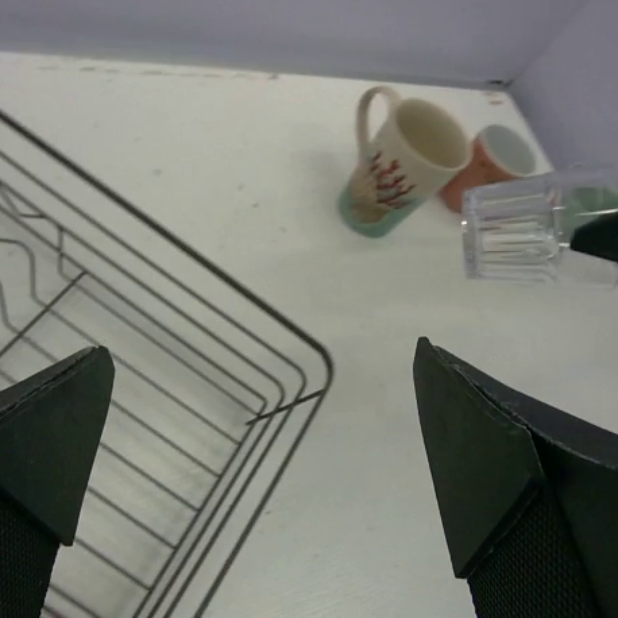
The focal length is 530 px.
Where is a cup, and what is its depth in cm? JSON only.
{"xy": [417, 172], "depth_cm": 50.6}
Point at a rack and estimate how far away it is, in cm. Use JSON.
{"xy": [30, 266], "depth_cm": 45.1}
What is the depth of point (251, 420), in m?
0.456
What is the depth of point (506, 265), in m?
0.330
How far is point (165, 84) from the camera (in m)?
0.606
